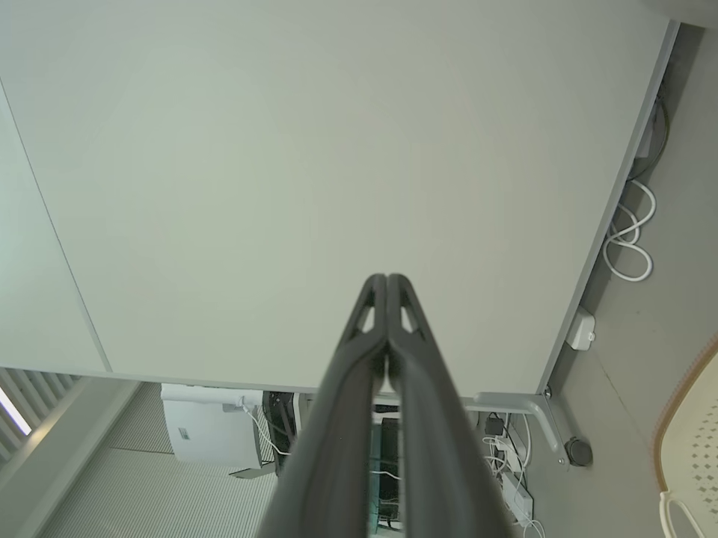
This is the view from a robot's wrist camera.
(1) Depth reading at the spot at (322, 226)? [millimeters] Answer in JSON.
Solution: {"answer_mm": 754}
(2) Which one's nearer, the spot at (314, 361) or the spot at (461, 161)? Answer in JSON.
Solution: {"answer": "spot at (461, 161)"}
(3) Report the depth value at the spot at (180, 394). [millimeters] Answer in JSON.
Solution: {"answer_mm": 1128}
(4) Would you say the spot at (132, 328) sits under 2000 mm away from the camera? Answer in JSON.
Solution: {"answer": true}
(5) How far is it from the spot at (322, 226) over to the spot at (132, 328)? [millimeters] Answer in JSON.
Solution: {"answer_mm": 575}
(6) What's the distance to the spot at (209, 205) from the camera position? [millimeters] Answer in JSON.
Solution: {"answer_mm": 751}
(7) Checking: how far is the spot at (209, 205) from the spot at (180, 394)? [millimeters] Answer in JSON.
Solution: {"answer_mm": 669}
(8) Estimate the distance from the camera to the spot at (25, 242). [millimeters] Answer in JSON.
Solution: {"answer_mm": 840}
